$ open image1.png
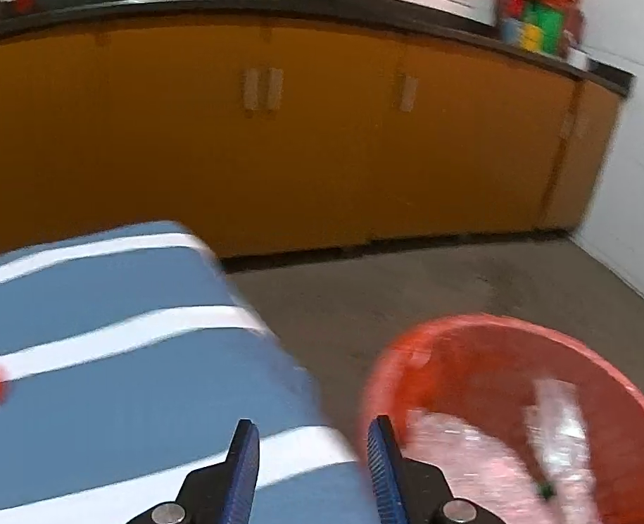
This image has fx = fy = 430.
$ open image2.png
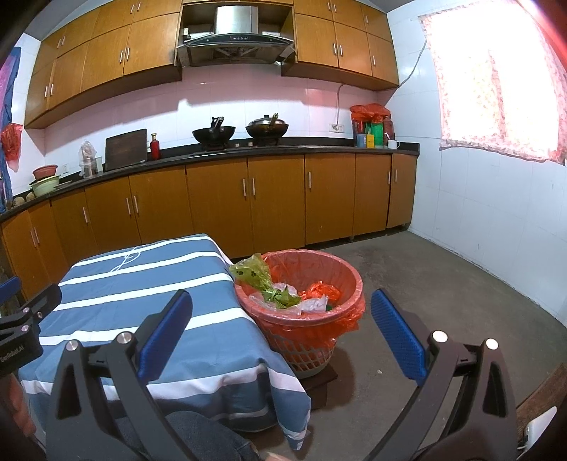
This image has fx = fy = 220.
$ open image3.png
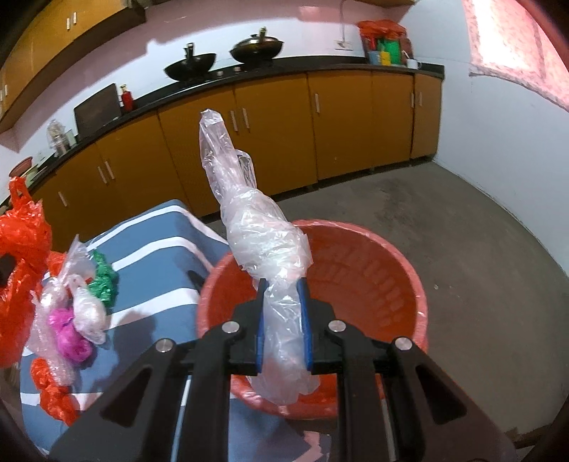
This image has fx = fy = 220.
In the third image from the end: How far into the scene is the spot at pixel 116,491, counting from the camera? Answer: 0.190 meters
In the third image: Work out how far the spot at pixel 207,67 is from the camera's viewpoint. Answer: 0.902 meters
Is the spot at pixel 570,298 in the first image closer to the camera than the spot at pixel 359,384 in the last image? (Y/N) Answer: N
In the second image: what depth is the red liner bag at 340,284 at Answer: 0.527 meters
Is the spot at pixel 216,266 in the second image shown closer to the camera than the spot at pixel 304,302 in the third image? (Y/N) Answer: N
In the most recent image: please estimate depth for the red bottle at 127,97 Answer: 0.972 meters
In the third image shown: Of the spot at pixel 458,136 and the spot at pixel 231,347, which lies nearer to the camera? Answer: the spot at pixel 231,347
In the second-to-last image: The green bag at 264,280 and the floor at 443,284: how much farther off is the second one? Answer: 0.632 meters
